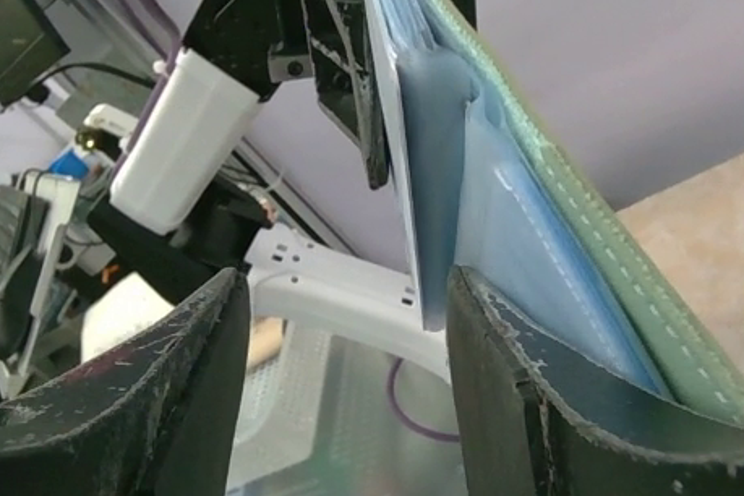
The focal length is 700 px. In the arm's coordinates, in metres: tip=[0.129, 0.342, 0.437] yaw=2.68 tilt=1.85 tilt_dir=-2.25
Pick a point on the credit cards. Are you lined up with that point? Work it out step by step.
Credit cards: at (425, 179)
Going straight down, the gripper lands: below the picture
Gap right in the picture ≈ 0.025 m
Gap up in the picture ≈ 0.004 m
Picture right, in the arm's axes = (cos(yaw), sin(yaw)) = (cos(2.68), sin(2.68)) = (-0.895, 0.445)
Picture up, in the arm's axes = (-sin(yaw), cos(yaw)) = (-0.445, -0.895)
Move = gap right * picture right + gap up * picture up = 0.025 * (-0.895, 0.445) + 0.004 * (-0.445, -0.895) = (-0.024, 0.008) m
Goal = tip + move = (0.129, 0.342) + (-0.024, 0.008) = (0.105, 0.350) m
Length of the move = sqrt((-0.024)^2 + 0.008^2) = 0.025 m
Lined up (within 0.02 m)? 0.025 >= 0.02, so no
